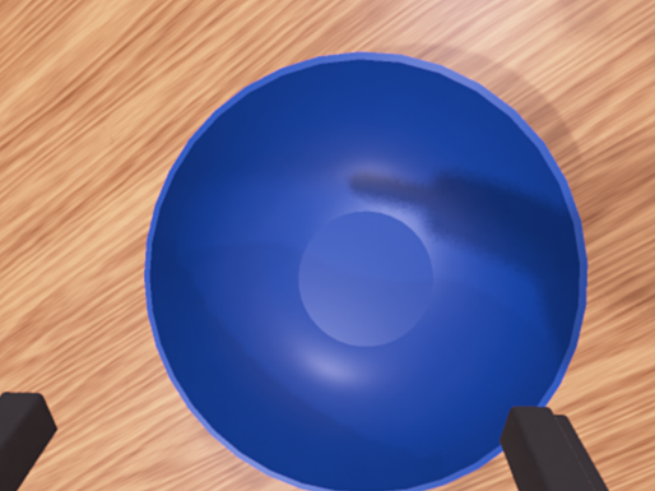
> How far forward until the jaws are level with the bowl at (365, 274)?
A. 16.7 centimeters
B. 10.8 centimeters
A
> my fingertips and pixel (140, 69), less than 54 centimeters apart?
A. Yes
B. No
A
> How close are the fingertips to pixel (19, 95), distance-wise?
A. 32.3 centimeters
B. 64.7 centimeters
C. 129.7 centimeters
A
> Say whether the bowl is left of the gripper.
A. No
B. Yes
A
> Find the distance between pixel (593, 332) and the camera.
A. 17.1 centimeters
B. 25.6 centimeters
B
